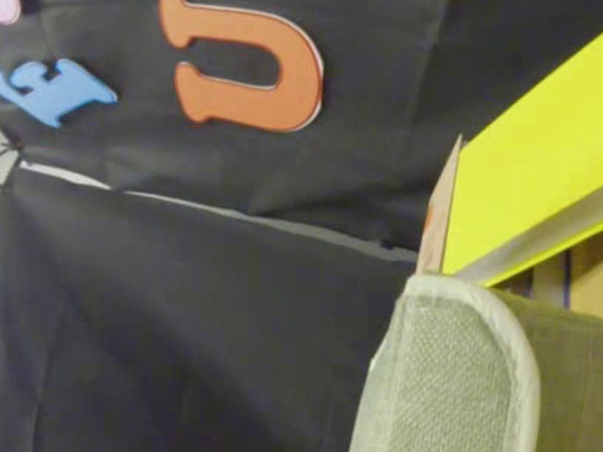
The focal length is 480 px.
the yellow book at x=579, y=154 z-depth: 0.287 m
distance from the point at x=221, y=54 to the yellow book at x=579, y=154: 0.597 m
real distance the point at x=242, y=269 to the point at x=514, y=3: 0.820 m
the point at x=242, y=269 compared to the point at x=221, y=54, nearer: the point at x=221, y=54
camera range to the point at x=441, y=105: 0.652 m
more distant of the point at x=51, y=169 / the point at x=514, y=3: the point at x=51, y=169
